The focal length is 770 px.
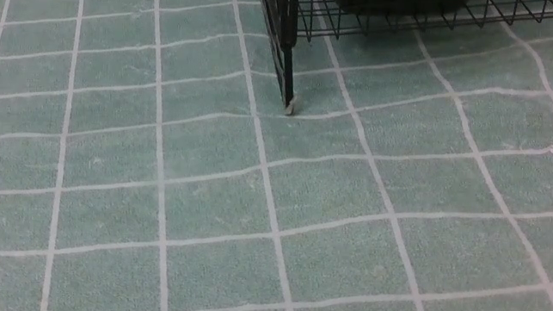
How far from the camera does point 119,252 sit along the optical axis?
0.317m

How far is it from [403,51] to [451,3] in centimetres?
5.4

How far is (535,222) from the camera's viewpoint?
13.23 inches

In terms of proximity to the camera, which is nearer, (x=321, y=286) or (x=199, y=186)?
(x=321, y=286)

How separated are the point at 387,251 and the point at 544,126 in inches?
4.53

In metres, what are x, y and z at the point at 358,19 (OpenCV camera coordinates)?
(0.046, -0.078, 0.460)

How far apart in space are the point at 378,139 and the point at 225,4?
15.7 centimetres

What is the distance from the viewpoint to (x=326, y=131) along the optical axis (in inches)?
15.10

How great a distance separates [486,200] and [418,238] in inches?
1.53

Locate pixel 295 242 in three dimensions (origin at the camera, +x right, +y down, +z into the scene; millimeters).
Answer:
(8, 36, 325)

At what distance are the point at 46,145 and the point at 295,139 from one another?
0.122 m

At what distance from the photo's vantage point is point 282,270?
1.025 feet

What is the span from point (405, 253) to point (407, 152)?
0.065 m

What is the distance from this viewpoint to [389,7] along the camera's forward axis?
386mm

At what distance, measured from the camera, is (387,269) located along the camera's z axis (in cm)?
31.4

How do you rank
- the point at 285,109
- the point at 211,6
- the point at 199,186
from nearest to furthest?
the point at 199,186, the point at 285,109, the point at 211,6

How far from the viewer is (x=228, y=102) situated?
1.321 ft

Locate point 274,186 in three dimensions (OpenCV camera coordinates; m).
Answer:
(-0.001, 0.014, 0.352)

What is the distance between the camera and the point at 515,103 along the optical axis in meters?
0.401

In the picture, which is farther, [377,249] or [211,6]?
[211,6]

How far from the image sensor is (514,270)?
1.034 ft

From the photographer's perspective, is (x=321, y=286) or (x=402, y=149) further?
(x=402, y=149)

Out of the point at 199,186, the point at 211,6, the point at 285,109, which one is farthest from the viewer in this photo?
the point at 211,6
